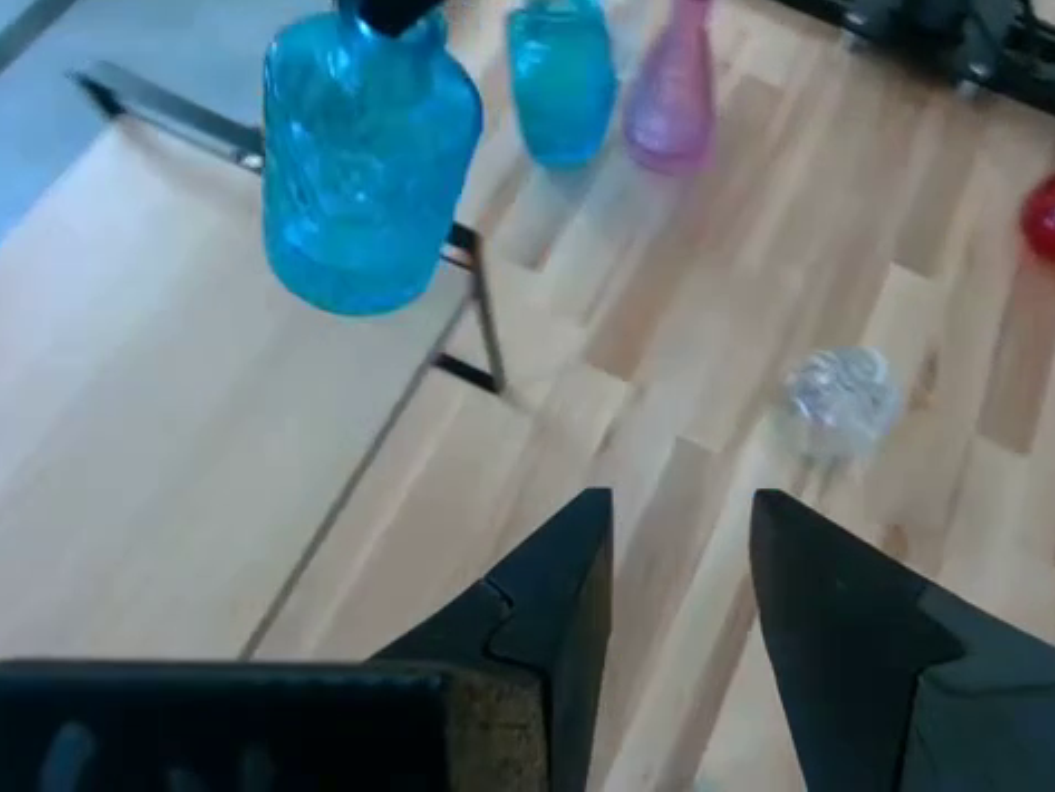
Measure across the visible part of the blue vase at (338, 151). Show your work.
Actual size: about 6.0 cm
Opposite edges: (266, 151), (473, 151)
Size in pixels = 473 - 266 = 207 px
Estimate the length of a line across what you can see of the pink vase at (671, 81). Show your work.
Actual size: about 5.2 cm
Opposite edges: (636, 81), (712, 81)
Size in pixels = 712 - 636 = 76 px
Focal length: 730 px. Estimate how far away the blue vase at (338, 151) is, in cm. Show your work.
Distance = focal length * actual size / size in pixels = 730 * 6.0 / 207 = 21.2 cm
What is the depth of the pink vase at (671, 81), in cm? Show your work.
Distance = focal length * actual size / size in pixels = 730 * 5.2 / 76 = 49.9 cm
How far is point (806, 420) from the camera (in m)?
0.448
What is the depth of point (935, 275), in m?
0.533
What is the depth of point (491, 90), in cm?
55.9
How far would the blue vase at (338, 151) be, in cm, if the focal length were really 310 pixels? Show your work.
Distance = focal length * actual size / size in pixels = 310 * 6.0 / 207 = 9.0 cm
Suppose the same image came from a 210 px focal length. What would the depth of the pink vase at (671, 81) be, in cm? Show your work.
Distance = focal length * actual size / size in pixels = 210 * 5.2 / 76 = 14.4 cm
